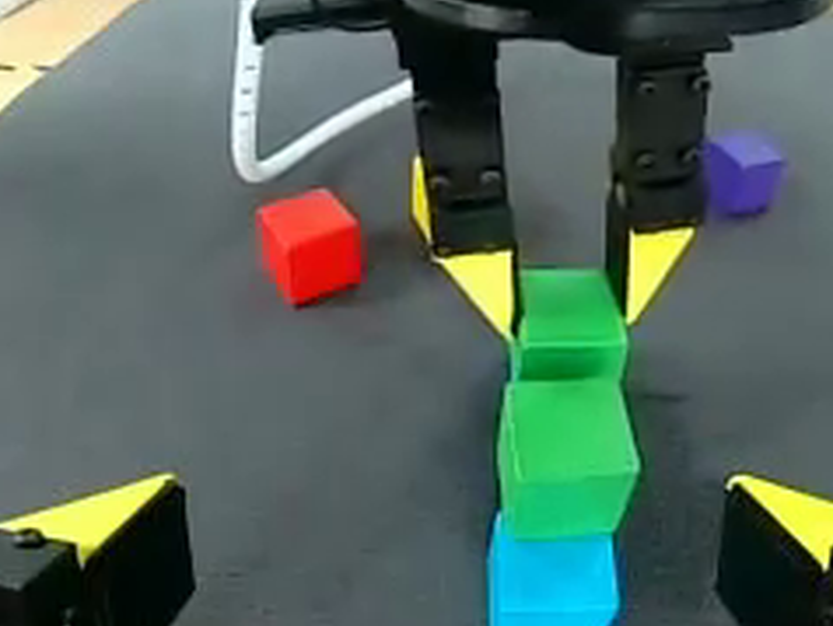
The green cube seen at 565,431 is the goal; which way does the purple cube seen at 743,159 move relative to the camera: farther or closer?
=> closer
Take the blue cube seen at 554,589 as the reference point: in the frame, is the green cube seen at 565,431 up or down from it?
=> up
The blue cube seen at 554,589 stays put while the purple cube seen at 743,159 is moved to it. Is that move closer to the camera or farther from the camera?
=> closer
Relative to where the green cube seen at 565,431 is, is the red cube seen at 313,246 closer to the lens or farther from it?
=> farther
What horizontal direction, left or right, takes the green cube seen at 565,431 to the purple cube seen at 743,159 in this picture?
=> right
Regarding the picture, is the blue cube seen at 554,589 down or up from the red cube seen at 313,246?
=> down
Image-space vertical direction needed to move the green cube seen at 565,431 onto the purple cube seen at 743,159: up or down?
=> up
